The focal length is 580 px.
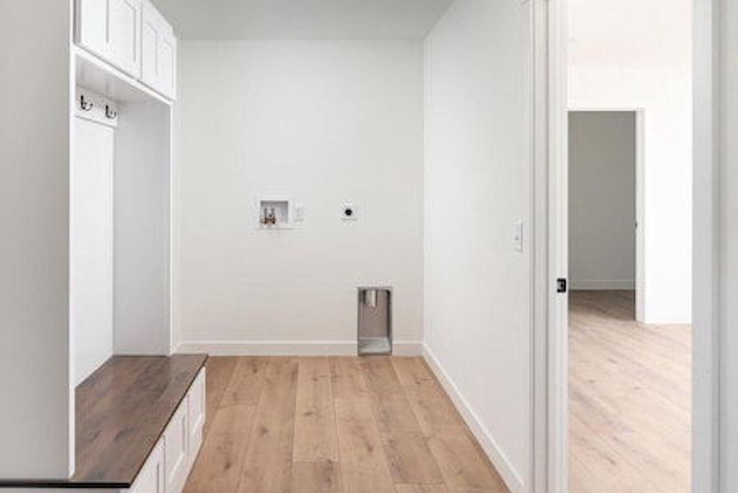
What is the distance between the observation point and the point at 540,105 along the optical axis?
2.35 meters

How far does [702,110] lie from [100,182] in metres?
2.56

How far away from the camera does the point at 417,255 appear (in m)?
4.79

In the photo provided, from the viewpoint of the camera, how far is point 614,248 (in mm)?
8572

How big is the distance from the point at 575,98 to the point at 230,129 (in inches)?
140

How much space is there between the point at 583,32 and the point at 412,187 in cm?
186

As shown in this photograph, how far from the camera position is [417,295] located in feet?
15.8

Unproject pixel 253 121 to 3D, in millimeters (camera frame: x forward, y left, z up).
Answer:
(4624, 942, 1023)

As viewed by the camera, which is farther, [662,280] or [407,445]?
[662,280]

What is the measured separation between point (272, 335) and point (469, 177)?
2.24m

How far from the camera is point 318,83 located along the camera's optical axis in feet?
15.2

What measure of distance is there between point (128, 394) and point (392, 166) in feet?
9.46

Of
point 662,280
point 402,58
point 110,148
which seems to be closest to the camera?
point 110,148

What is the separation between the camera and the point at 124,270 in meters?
2.97

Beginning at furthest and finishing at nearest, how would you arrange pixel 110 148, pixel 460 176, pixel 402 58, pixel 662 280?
pixel 662 280 > pixel 402 58 > pixel 460 176 > pixel 110 148

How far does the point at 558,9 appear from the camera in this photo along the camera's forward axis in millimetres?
2328

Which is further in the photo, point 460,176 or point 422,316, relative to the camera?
point 422,316

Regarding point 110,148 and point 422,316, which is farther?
point 422,316

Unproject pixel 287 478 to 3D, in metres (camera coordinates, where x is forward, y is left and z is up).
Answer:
(2.69, 0.38, -1.07)

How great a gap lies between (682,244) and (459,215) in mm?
3619

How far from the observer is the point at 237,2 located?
361cm

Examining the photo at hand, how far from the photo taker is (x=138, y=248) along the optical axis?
9.76 ft

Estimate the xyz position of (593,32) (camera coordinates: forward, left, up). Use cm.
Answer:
(469, -181, 174)
